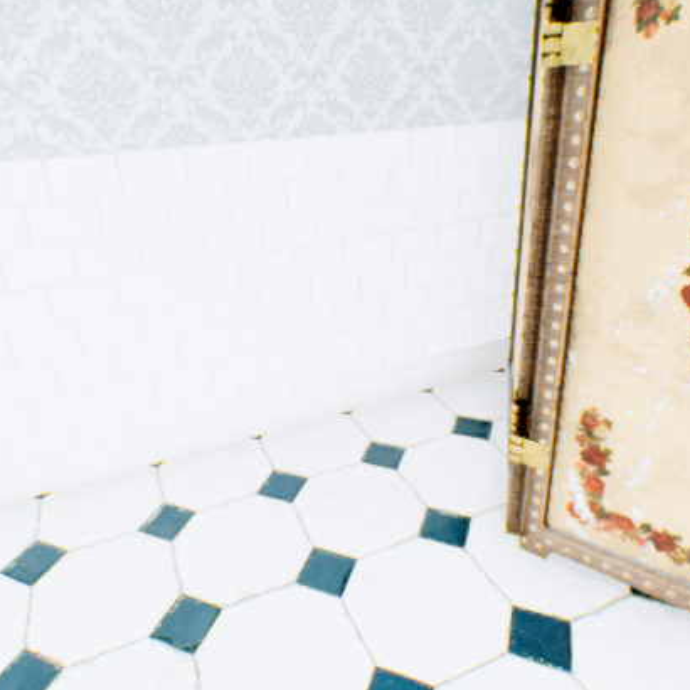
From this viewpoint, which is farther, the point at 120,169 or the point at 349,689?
the point at 120,169

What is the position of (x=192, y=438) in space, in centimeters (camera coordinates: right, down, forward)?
(-61, 36, 215)

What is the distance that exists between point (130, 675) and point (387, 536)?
2.64 feet

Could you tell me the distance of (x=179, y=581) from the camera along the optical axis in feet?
5.31

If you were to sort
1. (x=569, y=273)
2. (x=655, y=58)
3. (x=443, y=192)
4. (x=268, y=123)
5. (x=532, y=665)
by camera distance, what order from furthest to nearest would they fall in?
(x=443, y=192), (x=268, y=123), (x=532, y=665), (x=569, y=273), (x=655, y=58)

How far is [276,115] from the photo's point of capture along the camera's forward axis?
1.81 metres

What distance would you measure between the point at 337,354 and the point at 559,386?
104 cm

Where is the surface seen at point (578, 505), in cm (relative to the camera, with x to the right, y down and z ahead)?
(63, 43, 157)

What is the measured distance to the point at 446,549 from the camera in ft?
5.63

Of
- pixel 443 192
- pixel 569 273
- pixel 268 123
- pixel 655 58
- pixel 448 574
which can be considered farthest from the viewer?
pixel 443 192

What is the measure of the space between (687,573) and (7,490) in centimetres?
212

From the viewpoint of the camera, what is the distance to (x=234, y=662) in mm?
1403

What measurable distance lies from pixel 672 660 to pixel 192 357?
1650 mm

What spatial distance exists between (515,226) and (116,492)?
6.51 feet

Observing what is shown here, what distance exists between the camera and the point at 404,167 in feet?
6.88

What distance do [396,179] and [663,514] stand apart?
4.57 feet

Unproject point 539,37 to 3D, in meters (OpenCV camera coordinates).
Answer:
(0.69, -1.10, 1.89)

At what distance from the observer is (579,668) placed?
1389mm

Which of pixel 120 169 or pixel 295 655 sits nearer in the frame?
pixel 295 655

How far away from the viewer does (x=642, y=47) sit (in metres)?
1.07

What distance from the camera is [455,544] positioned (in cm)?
173

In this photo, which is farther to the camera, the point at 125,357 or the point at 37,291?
the point at 125,357

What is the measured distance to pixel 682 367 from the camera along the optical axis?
1.27 metres
